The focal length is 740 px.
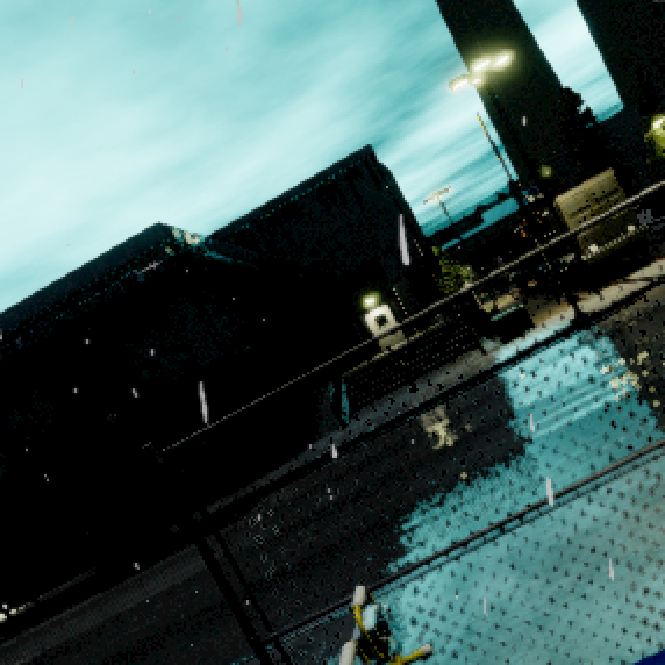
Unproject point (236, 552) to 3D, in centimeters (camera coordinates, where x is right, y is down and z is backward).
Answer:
(-240, 558, -1862)

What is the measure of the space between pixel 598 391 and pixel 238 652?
339 inches

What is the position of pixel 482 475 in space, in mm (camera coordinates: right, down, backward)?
(2767, 2659, -13453)

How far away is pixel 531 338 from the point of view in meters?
26.5

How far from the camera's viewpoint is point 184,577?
18.9 metres

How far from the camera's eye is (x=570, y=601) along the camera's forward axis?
6.69m

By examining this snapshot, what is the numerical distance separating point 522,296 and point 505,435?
1479 inches

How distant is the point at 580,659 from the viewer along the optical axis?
5220 millimetres

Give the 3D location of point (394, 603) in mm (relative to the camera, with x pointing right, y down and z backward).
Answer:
(763, 3329, -8937)

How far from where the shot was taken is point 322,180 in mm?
58707

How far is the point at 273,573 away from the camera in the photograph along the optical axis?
48.0 feet

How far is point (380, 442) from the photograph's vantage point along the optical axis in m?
23.4

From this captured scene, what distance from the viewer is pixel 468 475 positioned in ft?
45.8

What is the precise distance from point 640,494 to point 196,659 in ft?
24.9

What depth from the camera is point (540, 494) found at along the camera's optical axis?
10813 millimetres
